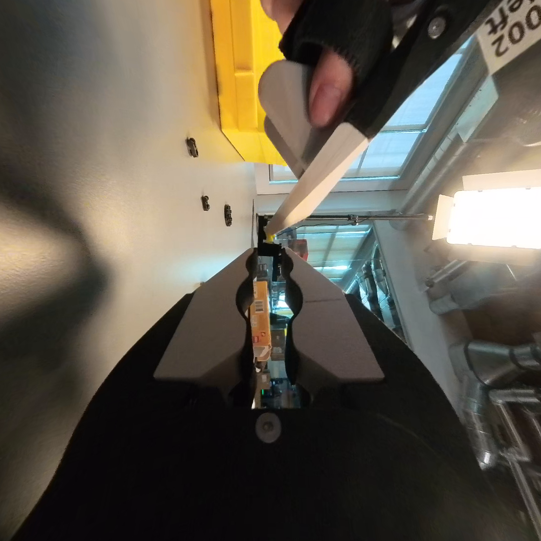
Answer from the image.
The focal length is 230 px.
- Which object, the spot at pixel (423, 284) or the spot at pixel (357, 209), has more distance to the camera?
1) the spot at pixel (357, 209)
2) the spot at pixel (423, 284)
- 1) the spot at pixel (357, 209)
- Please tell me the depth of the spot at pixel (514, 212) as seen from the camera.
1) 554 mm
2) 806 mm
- 2) 806 mm
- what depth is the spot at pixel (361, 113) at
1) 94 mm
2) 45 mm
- 1) 94 mm
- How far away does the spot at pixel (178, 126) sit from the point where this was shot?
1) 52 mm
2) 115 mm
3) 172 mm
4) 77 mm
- 3) 172 mm
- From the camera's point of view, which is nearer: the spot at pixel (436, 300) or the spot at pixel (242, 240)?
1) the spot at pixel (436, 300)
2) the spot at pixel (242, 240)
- 2) the spot at pixel (242, 240)
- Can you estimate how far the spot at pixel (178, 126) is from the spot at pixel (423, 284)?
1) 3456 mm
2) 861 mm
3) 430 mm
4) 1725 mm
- 1) 3456 mm
